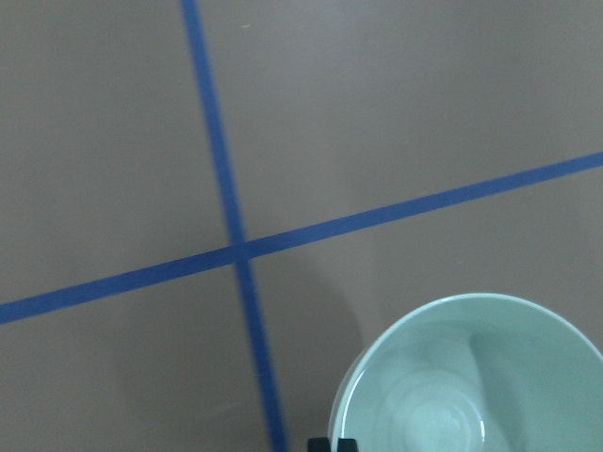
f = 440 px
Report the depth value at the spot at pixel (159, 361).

24.4 cm

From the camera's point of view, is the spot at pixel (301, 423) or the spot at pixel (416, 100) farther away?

The spot at pixel (416, 100)

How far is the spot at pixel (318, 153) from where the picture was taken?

27.9 cm

